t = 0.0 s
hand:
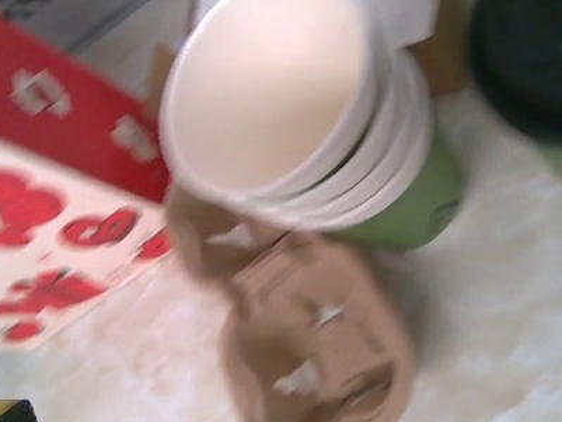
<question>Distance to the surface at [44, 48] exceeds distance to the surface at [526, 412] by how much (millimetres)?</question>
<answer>92</answer>
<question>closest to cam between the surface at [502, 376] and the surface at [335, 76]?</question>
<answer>surface at [335, 76]</answer>
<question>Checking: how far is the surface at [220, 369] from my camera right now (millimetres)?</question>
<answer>363</answer>
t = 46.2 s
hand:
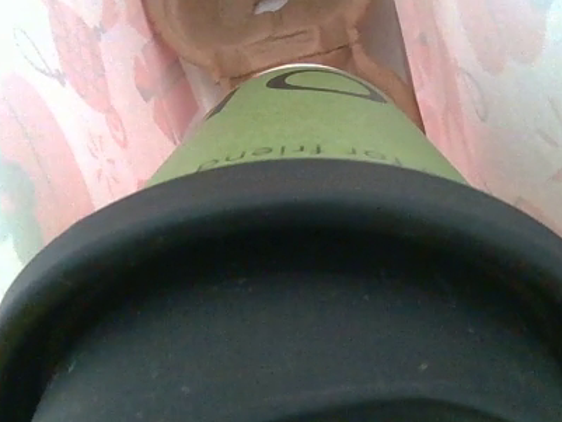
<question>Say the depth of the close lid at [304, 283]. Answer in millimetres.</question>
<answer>58</answer>
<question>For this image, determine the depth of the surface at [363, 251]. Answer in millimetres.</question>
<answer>61</answer>
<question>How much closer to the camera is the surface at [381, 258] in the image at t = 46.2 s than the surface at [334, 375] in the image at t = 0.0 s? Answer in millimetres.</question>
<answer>252</answer>
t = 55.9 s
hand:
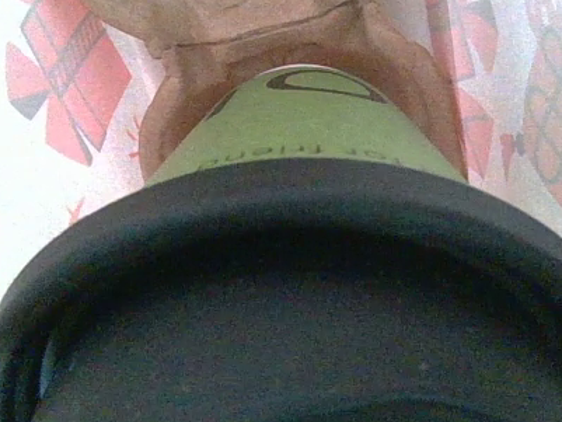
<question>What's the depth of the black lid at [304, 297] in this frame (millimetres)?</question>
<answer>57</answer>
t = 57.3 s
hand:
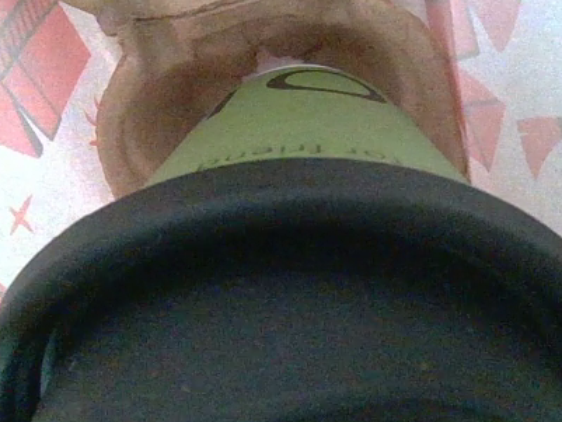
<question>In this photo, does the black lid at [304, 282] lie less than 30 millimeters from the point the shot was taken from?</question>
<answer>no</answer>
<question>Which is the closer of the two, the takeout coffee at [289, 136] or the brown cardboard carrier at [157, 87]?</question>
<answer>takeout coffee</answer>
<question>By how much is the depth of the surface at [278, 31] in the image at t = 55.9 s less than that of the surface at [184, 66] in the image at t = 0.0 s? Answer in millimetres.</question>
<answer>71</answer>
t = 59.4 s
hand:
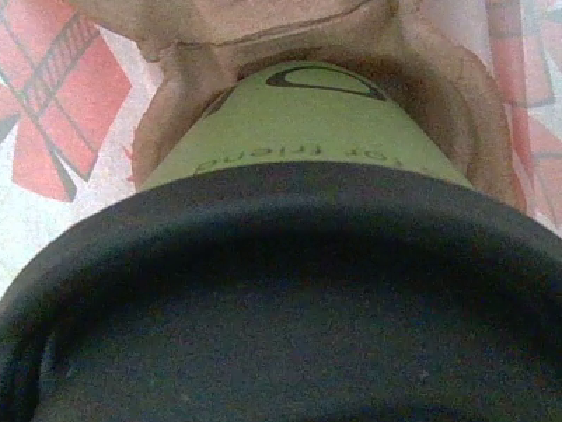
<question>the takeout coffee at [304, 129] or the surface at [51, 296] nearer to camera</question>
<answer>surface at [51, 296]</answer>
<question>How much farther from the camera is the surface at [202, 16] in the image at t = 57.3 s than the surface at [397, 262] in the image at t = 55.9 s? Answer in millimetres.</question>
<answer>87</answer>
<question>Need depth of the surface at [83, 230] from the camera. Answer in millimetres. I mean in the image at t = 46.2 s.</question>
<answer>63</answer>
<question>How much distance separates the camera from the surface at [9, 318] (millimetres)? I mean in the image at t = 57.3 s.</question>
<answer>63</answer>
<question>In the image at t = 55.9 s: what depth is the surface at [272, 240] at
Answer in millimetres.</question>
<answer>62</answer>
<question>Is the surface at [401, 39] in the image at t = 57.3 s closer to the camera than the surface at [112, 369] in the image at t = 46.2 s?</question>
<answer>no</answer>
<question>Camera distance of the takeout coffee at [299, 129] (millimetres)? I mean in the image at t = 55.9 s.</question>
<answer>84</answer>
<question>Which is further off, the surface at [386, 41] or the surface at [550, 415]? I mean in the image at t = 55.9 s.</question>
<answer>surface at [386, 41]</answer>
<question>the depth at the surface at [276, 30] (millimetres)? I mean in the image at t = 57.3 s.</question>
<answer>150</answer>
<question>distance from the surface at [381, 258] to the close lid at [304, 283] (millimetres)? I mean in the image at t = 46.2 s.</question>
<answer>9</answer>
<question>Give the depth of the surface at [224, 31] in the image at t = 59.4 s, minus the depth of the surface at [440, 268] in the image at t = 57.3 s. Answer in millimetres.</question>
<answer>88</answer>
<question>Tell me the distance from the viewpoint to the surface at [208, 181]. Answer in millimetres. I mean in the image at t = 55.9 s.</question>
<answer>63</answer>
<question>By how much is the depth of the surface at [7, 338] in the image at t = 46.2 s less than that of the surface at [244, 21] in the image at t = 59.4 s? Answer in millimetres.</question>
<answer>83</answer>
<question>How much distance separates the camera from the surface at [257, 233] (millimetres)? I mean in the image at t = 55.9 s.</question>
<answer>62</answer>
